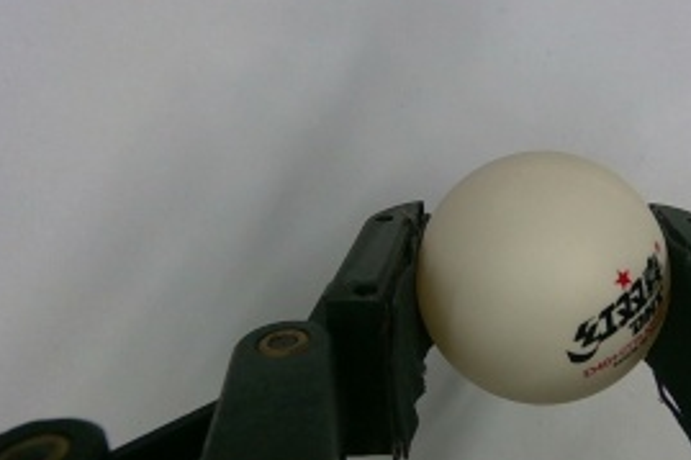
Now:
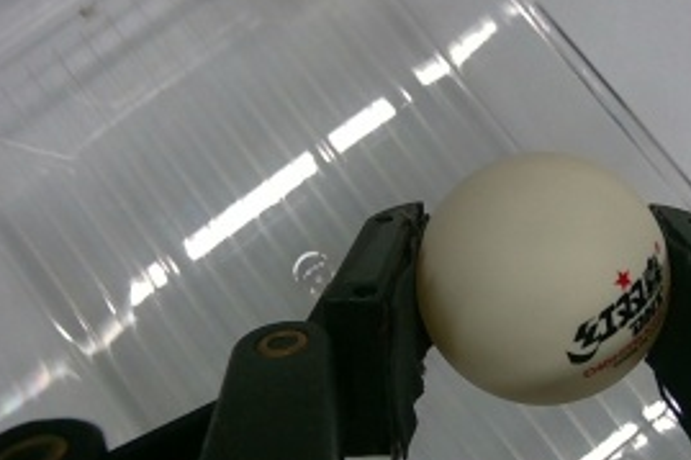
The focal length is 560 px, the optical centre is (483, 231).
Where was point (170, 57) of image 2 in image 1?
out of view
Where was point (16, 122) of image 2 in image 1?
out of view
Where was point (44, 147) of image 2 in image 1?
out of view
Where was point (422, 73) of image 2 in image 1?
out of view
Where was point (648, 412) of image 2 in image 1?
out of view
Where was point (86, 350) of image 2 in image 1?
out of view
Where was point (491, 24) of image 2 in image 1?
out of view
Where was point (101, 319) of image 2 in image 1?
out of view
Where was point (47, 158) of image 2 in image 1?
out of view
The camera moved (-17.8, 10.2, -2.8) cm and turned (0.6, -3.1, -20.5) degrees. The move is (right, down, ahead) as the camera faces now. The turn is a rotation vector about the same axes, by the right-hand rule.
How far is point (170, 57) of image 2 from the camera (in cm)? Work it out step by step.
In image 1: out of view, so can't triangulate
Depth ≈ 18.8 cm
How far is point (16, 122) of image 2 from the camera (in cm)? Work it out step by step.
In image 1: out of view, so can't triangulate
Depth ≈ 18.6 cm
